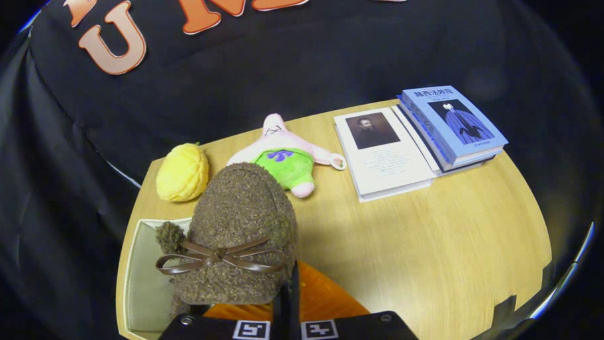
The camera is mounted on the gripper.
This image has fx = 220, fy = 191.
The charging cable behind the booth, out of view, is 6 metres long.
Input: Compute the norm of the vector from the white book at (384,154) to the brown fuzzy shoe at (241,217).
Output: roughly 40.1 cm
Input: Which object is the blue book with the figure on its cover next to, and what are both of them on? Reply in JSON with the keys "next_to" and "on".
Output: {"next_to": "white book with a portrait on its cover", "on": "wooden table"}
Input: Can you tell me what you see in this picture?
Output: A fuzzy brown item with a bow is in front of my gripper, above a wooden table holding a pink starfish plush, a yellow plush, some books and an open box, with dark fabric behind.
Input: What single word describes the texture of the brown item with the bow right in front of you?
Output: Fuzzy
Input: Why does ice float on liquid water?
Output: Ice floats because it is less dense than liquid water.
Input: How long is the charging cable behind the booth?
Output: The charging cable is 6 metres long.
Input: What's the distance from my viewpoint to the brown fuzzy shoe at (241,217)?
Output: roughly 13.0 cm
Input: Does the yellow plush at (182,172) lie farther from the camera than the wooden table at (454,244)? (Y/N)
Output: Y
